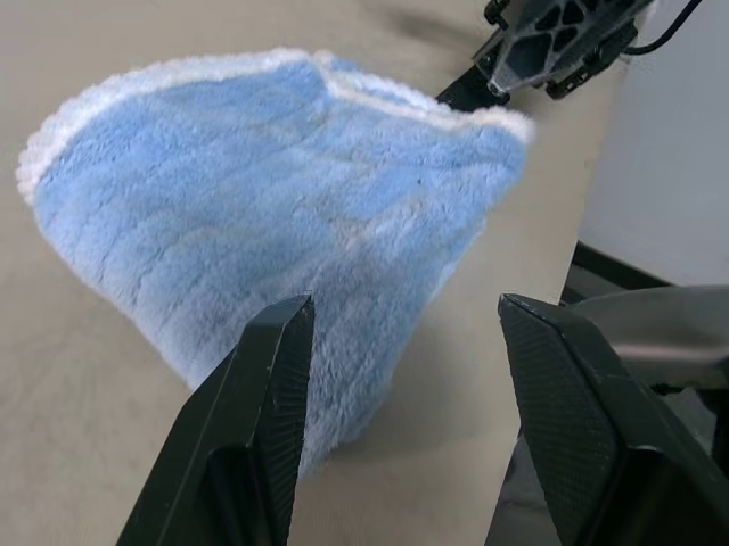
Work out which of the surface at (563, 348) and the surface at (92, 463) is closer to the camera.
Weighing the surface at (563, 348) against the surface at (92, 463) for camera distance, the nearer is the surface at (563, 348).
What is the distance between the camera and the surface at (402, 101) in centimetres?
From the lens, the surface at (402, 101) is about 22.1 cm away.
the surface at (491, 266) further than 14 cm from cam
Yes
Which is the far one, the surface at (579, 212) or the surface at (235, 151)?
Between the surface at (579, 212) and the surface at (235, 151), the more distant from the lens is the surface at (579, 212).
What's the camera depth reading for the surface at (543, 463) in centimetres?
The surface at (543, 463) appears at a camera distance of 8.0 cm.
